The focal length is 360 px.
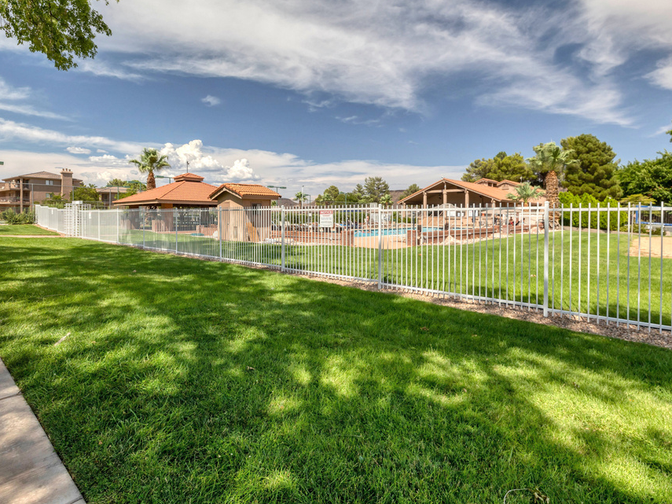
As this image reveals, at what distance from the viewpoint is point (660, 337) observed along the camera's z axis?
17.6 feet

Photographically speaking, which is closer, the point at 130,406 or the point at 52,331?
the point at 130,406

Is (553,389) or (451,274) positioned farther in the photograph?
(451,274)

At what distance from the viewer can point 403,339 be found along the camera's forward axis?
4951mm

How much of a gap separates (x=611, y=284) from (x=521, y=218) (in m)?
4.35

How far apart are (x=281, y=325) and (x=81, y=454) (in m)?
3.10

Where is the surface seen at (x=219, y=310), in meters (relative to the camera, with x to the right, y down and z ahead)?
(-1.96, 0.99, 6.10)

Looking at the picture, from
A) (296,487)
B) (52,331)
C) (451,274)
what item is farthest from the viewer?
(451,274)

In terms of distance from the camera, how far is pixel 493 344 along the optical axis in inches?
189

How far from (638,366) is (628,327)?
180cm

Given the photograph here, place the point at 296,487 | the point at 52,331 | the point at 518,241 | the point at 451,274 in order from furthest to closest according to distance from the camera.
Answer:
the point at 518,241 > the point at 451,274 > the point at 52,331 > the point at 296,487

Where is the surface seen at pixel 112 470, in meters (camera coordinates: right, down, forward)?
(-1.46, 1.43, 2.39)

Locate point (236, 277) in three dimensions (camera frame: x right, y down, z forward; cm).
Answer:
(-257, 66, 938)

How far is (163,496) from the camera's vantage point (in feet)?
7.19

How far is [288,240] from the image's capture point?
11701 millimetres

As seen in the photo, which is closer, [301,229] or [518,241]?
[301,229]

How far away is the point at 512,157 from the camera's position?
211ft

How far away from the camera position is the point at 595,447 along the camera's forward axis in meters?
2.72

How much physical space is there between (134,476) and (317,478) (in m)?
1.17

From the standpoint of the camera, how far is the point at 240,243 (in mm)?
12565

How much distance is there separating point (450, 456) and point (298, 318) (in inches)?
141

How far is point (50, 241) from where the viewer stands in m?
18.9

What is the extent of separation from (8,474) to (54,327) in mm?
3337
